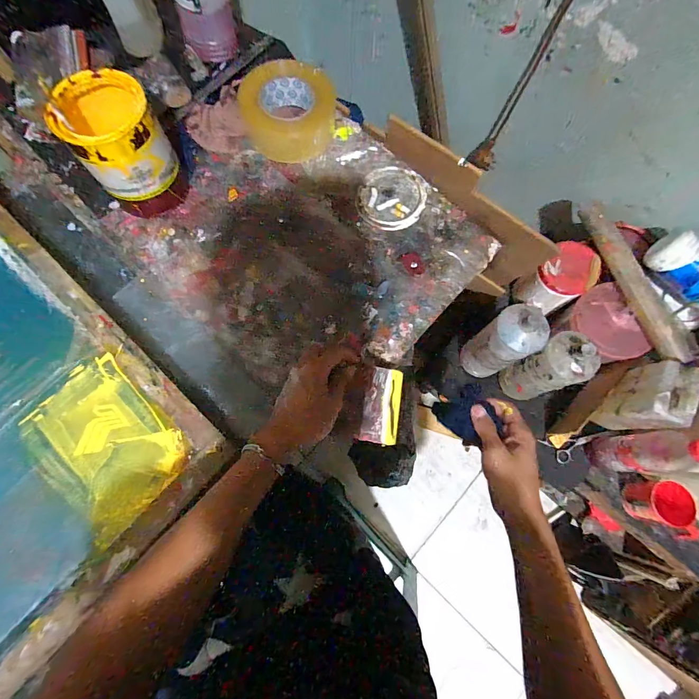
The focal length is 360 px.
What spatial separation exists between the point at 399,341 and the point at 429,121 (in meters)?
0.585

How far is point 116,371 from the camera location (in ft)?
1.522

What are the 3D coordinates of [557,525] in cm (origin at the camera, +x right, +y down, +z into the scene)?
(57.5, 48.6, 99.9)

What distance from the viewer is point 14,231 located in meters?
0.469

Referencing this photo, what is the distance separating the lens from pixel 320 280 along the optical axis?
0.513m

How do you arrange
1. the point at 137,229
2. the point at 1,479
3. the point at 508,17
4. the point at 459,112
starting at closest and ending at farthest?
the point at 1,479, the point at 137,229, the point at 508,17, the point at 459,112

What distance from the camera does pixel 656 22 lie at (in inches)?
18.61

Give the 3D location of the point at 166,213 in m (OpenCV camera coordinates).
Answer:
(-0.265, -0.197, 0.524)

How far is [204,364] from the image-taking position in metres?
0.476

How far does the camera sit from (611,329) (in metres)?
0.619

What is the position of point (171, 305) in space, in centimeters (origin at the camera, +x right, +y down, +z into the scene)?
(-24.4, -6.0, 49.6)

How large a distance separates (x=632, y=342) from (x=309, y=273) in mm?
551

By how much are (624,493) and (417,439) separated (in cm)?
48.9

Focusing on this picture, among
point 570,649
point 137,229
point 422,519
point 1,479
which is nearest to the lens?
point 570,649

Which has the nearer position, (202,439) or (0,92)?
(202,439)

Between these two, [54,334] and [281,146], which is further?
[281,146]

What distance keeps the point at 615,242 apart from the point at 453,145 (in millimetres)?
386

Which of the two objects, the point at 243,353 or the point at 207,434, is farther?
the point at 243,353

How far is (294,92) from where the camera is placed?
54.8 cm

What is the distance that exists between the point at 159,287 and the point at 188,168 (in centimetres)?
19.7

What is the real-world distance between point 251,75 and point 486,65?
0.414 metres

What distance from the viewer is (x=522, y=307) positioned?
56.9 centimetres

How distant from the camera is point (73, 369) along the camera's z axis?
458mm
